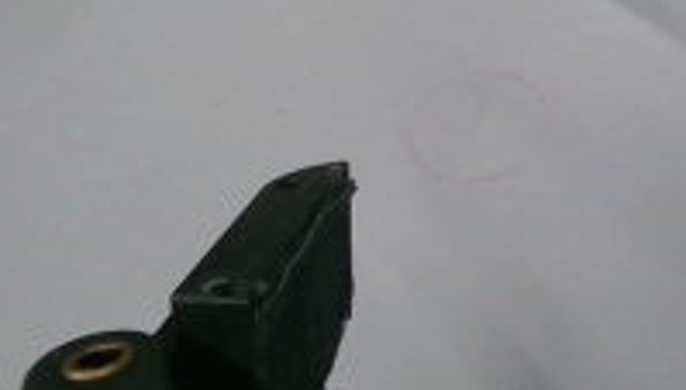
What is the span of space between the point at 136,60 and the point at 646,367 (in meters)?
0.189

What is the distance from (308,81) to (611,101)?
9.1 centimetres

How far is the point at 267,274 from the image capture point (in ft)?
0.241

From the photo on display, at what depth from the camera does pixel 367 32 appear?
235mm

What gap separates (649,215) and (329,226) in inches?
4.29

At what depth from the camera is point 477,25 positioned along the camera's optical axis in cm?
22.3

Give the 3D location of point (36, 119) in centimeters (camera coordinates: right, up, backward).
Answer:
(-9.5, 2.4, -25.7)

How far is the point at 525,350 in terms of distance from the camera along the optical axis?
160mm

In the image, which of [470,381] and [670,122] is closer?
[470,381]

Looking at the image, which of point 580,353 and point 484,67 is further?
point 484,67

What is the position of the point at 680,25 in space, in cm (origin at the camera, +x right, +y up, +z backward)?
(9.6, 4.8, -19.9)

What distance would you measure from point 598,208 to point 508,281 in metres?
0.028

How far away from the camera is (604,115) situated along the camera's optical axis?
189 mm

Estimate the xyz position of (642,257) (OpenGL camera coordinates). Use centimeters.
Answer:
(6.8, -1.4, -16.3)

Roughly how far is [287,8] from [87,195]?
8.5cm

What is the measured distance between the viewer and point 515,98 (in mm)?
202

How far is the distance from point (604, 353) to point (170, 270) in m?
0.111

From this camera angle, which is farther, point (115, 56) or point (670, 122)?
point (115, 56)

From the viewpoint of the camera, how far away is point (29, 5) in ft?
0.977

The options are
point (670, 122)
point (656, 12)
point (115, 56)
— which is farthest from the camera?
point (115, 56)

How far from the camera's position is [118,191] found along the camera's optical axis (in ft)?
0.742

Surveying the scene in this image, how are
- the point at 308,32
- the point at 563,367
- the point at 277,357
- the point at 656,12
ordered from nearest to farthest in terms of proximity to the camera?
the point at 277,357 < the point at 563,367 < the point at 656,12 < the point at 308,32

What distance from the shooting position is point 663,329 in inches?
5.97
